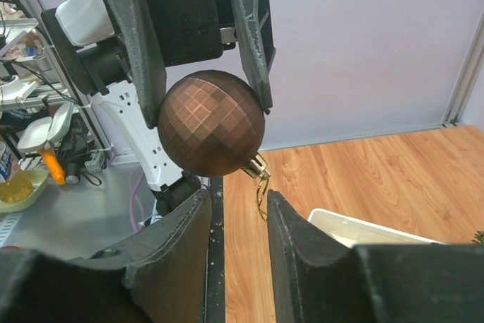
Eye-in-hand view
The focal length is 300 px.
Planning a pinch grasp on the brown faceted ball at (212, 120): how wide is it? 4.4 centimetres
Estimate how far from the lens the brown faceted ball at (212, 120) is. 11.8 centimetres
